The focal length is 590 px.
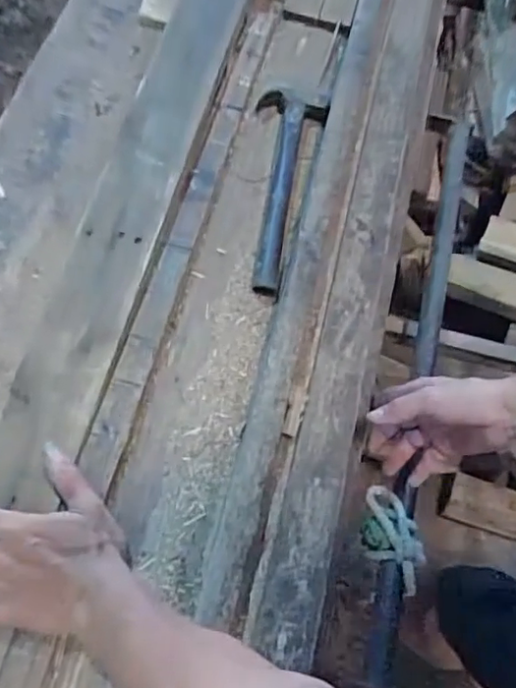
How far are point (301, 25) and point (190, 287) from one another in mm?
408

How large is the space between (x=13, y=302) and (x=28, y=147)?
0.203 m

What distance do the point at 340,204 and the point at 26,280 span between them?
0.342 meters

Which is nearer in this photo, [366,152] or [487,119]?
[366,152]

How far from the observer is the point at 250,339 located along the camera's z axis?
1.974ft

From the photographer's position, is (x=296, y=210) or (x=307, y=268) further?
(x=296, y=210)

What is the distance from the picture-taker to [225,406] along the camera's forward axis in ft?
1.882

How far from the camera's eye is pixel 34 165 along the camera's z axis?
2.396ft

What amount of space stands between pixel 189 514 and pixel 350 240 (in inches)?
12.45

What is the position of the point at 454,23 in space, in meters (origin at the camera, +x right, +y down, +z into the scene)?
(0.463, -0.755, 1.353)

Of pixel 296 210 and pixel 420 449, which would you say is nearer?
pixel 420 449

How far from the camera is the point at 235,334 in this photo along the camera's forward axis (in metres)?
0.603

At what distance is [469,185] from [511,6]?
36.9 cm

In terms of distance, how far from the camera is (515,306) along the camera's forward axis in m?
1.005

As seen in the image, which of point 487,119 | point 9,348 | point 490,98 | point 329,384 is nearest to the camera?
point 329,384

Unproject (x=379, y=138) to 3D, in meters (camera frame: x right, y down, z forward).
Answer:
(0.147, -0.246, 0.697)

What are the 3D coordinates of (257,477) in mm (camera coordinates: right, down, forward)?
(0, 112, 503)

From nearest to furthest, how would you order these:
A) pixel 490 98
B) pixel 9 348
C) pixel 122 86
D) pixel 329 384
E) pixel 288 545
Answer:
pixel 288 545, pixel 329 384, pixel 9 348, pixel 122 86, pixel 490 98

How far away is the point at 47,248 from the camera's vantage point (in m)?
0.672

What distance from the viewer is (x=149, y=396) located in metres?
0.581

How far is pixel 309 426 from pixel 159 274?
0.714ft

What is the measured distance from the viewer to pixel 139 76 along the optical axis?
790 millimetres

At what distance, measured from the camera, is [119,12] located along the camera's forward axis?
84.0 cm
